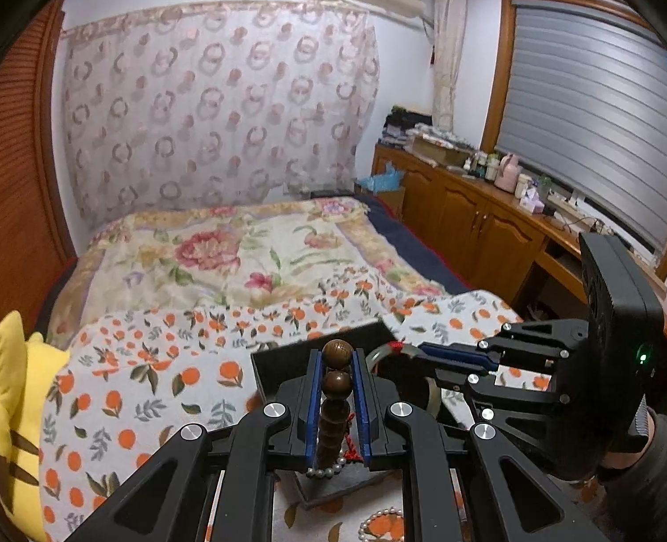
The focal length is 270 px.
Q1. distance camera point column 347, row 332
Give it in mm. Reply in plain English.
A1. Somewhere near 241 mm.

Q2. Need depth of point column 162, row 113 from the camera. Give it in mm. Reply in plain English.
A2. Around 1293 mm.

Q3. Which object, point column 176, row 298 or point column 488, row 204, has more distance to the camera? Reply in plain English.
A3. Point column 488, row 204 is the farther one.

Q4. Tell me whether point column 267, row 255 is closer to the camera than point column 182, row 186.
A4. yes

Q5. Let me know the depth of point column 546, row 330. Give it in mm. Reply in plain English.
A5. Somewhere near 157 mm.

